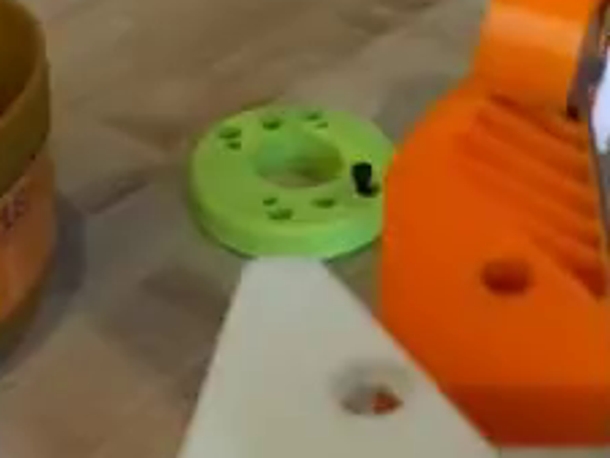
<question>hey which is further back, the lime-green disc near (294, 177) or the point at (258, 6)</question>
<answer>The point at (258, 6)</answer>
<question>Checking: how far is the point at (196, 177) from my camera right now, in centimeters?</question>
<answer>About 42.1 cm</answer>
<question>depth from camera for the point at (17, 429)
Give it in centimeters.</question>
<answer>About 35.3 cm</answer>
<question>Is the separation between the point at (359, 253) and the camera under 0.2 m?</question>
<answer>No</answer>
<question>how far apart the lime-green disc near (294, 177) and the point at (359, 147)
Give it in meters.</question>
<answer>About 0.031 m</answer>
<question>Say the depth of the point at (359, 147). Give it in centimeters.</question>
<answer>About 43.3 cm</answer>
